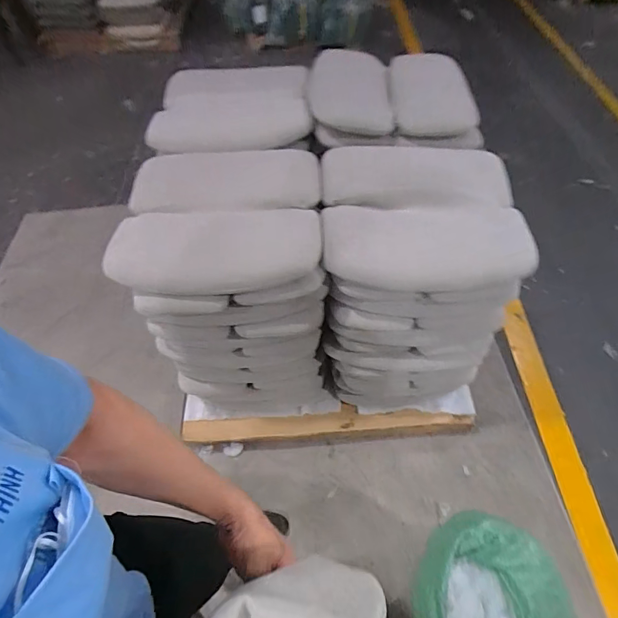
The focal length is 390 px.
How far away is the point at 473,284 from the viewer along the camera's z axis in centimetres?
81.8

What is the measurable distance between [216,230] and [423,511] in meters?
1.059

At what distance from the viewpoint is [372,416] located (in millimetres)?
1327

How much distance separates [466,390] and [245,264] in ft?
3.167

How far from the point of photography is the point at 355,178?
3.518 ft

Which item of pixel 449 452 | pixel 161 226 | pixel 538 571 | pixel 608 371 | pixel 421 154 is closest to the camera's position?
pixel 538 571

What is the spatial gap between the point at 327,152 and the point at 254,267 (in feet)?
1.298

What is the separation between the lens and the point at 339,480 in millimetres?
1319

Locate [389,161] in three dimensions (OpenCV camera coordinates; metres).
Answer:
(0.214, -0.394, 1.041)

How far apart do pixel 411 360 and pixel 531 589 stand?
0.532 meters

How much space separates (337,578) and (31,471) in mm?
282

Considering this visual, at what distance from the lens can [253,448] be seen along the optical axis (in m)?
1.367

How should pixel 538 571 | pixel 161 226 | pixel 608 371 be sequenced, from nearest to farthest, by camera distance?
pixel 538 571
pixel 161 226
pixel 608 371

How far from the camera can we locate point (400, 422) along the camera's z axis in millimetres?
1319

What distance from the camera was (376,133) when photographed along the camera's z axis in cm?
101.8

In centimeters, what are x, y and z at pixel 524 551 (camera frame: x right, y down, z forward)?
(37.3, 42.0, 67.6)

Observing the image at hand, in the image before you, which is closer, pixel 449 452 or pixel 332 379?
pixel 332 379

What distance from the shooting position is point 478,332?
0.965 metres

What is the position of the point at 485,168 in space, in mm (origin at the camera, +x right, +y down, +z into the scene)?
(425, -339, 938)

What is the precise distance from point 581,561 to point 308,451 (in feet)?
2.885

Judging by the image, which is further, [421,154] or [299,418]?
[299,418]

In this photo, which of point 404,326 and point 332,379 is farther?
point 332,379

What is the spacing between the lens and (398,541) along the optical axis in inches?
46.88
